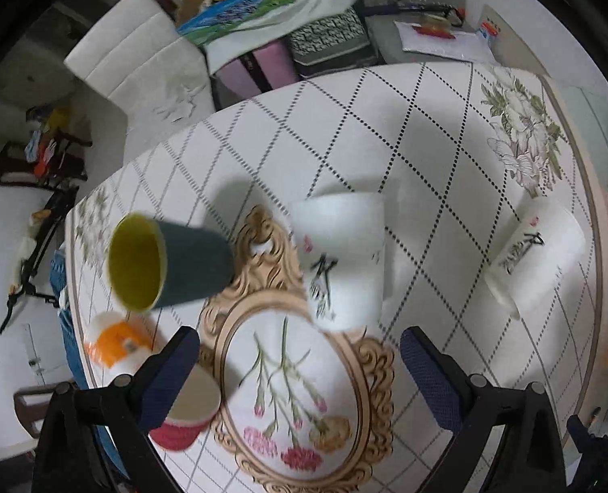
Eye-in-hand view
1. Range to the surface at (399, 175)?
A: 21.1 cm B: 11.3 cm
A
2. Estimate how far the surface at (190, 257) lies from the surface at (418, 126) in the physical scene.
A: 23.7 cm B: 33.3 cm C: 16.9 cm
A
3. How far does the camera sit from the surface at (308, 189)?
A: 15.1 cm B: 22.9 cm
B
